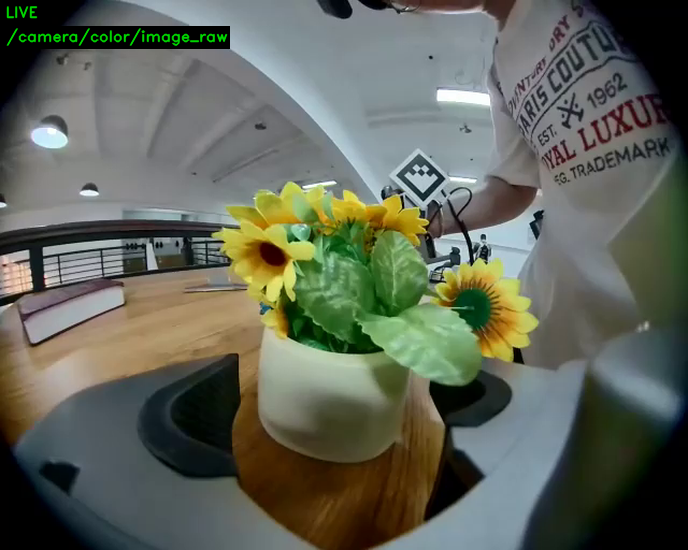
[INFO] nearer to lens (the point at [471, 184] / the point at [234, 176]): The point at [471, 184]
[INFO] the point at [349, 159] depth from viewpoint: 199cm
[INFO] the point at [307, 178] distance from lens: 479cm
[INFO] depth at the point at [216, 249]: 394cm
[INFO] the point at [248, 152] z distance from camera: 321cm
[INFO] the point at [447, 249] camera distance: 462cm
